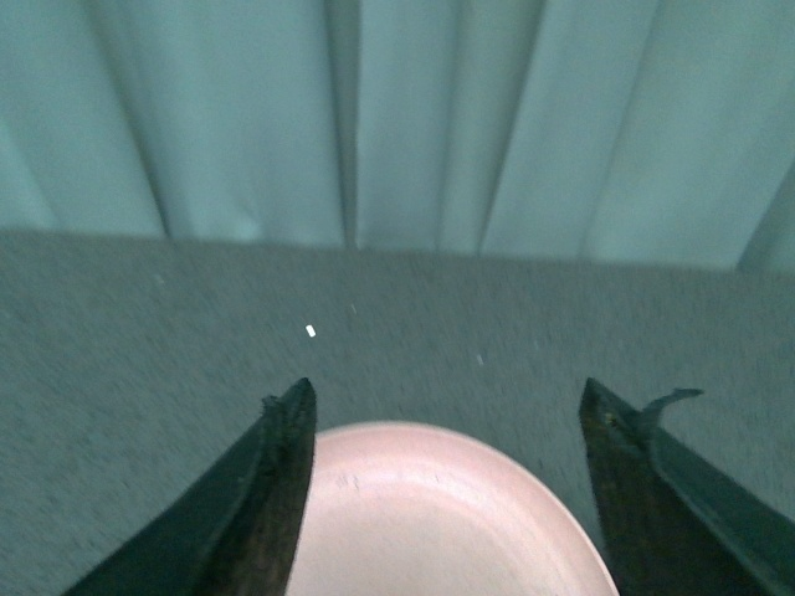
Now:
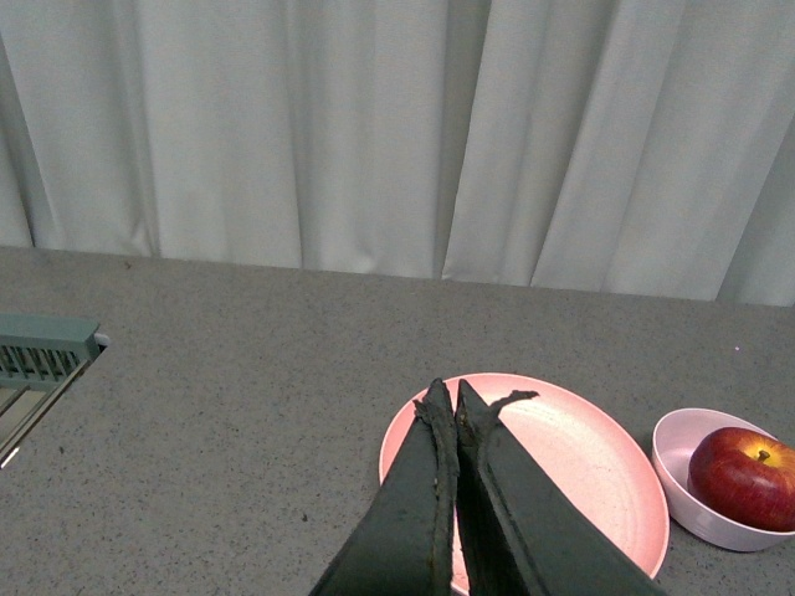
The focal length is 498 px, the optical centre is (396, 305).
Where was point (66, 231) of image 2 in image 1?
out of view
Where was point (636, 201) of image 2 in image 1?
[631, 130]
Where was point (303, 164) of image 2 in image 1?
[128, 84]
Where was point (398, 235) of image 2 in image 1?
[284, 187]
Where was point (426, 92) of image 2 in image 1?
out of view
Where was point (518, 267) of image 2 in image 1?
[463, 226]
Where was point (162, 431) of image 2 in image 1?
out of view
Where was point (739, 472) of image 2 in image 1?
out of view
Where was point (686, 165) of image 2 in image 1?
[711, 70]
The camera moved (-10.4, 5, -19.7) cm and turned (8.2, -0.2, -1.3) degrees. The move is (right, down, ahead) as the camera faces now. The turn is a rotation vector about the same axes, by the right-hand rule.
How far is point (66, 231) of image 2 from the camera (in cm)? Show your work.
Same point in image 1: out of view, so can't triangulate
Depth by eye: about 70.5 cm
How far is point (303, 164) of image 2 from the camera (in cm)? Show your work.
Same point in image 1: (128, 84)
Lens distortion: small
With the camera's turn undone = (128, 84) rotated by (-8.2, 0.2, 1.3) degrees = (148, 159)
Parallax in x = 148 - 303 = -155 px
Pixels from centre = 148 - 396 = -248 px
Depth = (focal length * move right - pixels from centre * move ahead) / parallax = (498 * (-10.4) - (-248) * (-19.7)) / (-155) = (-5179.2 - 4885.6) / (-155) = -10064.8 / (-155) = 64.9 cm
